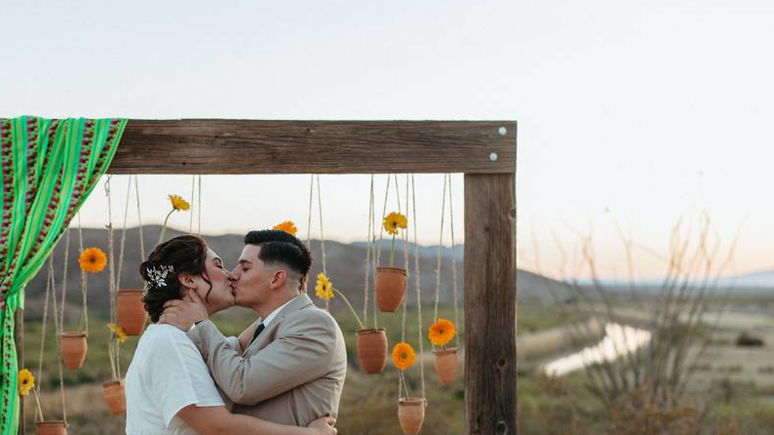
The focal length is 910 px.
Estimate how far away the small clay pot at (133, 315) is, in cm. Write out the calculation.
Edges: (131, 289), (131, 336)
Actual size ≈ 18.7 cm
Apparent size = 336 - 289 = 47 px
Distance = focal length * actual size / apparent size = 910 * 18.7 / 47 = 362.1 cm
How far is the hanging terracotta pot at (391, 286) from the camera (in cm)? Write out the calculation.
Edges: (391, 266), (391, 312)
Actual size ≈ 19.0 cm
Apparent size = 312 - 266 = 46 px
Distance = focal length * actual size / apparent size = 910 * 19.0 / 46 = 375.9 cm
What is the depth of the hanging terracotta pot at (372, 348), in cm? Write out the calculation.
Edges: (371, 328), (371, 374)
Actual size ≈ 19.1 cm
Apparent size = 374 - 328 = 46 px
Distance = focal length * actual size / apparent size = 910 * 19.1 / 46 = 377.8 cm
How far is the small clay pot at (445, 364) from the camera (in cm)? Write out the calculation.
Edges: (446, 348), (446, 385)
Actual size ≈ 15.6 cm
Apparent size = 385 - 348 = 37 px
Distance = focal length * actual size / apparent size = 910 * 15.6 / 37 = 383.7 cm
